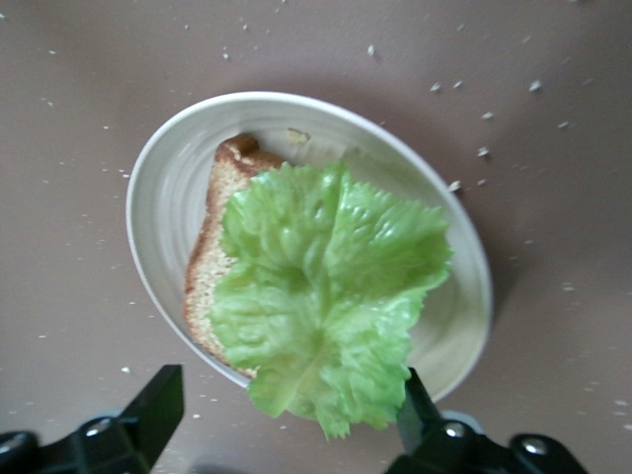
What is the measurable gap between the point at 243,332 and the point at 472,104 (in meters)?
0.123

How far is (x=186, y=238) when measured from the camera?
0.226m

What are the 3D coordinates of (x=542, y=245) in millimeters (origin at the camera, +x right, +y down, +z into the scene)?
(99, 3, 168)

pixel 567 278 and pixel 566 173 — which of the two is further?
pixel 567 278

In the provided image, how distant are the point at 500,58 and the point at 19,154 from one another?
301 mm

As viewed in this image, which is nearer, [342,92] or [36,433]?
[342,92]

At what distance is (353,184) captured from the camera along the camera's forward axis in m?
0.124

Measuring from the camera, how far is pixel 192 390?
34.0 centimetres

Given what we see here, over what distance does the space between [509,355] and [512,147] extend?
0.113 metres

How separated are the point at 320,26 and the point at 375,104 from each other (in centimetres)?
3.9

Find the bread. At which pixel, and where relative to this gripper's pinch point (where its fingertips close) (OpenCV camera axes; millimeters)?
(222,188), offset (-35, -84, 20)

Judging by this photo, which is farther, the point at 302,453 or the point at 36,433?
the point at 36,433

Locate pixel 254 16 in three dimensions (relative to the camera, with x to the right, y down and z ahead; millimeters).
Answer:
(-28, -95, 163)

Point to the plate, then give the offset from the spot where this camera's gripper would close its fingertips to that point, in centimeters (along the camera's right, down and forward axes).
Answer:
[157,218], offset (-8.2, -7.1, 5.5)

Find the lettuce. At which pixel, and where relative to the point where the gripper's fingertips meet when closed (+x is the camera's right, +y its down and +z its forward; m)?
[326,287], offset (0.013, -0.044, -0.038)

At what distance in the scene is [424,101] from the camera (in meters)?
0.156

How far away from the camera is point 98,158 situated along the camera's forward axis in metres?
0.238

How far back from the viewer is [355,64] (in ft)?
0.519

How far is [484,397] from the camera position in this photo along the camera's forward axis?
8.79 inches

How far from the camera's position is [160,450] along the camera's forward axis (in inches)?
5.12
